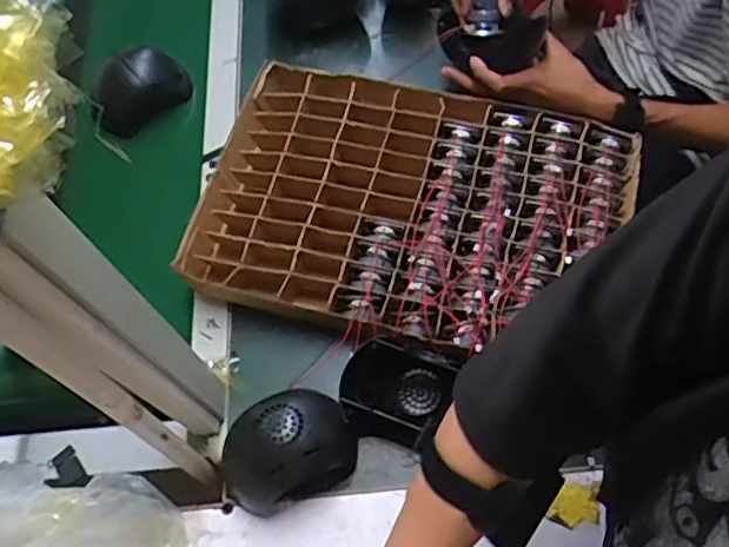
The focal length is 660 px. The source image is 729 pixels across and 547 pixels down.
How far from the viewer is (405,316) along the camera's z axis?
677 mm

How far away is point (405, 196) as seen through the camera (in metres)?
0.744

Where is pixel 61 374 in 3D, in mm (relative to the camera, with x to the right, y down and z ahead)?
(-190, 63, 427)

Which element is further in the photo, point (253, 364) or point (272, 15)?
point (272, 15)

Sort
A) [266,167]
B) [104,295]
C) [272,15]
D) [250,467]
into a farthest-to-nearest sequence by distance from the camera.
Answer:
[272,15] > [266,167] > [250,467] > [104,295]

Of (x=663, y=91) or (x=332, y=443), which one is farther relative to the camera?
(x=663, y=91)

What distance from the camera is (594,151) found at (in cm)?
75.0

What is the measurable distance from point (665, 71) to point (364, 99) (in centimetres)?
45.9

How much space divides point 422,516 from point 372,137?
463 mm

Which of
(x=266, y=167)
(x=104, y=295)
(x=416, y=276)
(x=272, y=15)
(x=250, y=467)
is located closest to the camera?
(x=104, y=295)

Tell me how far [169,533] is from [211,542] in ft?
0.138

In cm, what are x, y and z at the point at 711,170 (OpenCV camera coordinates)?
(16.1, -4.8, 30.2)

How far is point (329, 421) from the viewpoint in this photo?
0.626 m

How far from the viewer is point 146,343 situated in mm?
508

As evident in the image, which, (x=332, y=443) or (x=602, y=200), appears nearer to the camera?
(x=332, y=443)

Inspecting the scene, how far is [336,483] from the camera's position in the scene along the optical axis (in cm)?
64.7

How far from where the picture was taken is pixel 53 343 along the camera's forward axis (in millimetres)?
408

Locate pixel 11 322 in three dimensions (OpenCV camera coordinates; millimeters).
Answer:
(-194, 27, 373)

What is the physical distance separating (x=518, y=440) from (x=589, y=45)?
2.846ft

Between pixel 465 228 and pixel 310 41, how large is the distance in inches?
15.11

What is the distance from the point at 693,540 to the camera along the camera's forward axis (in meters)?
0.359

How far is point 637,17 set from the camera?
3.222ft

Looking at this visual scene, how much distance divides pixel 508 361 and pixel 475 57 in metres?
0.488
